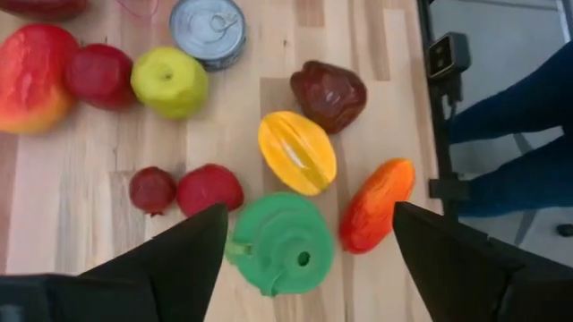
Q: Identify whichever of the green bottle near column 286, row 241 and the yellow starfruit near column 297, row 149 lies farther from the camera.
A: the yellow starfruit
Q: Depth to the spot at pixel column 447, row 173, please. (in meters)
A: 0.396m
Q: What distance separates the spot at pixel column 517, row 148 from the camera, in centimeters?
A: 135.9cm
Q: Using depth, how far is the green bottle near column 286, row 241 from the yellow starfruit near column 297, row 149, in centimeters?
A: 15.6cm
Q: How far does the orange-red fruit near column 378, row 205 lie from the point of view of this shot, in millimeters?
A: 316mm
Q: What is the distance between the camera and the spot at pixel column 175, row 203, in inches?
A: 13.0in
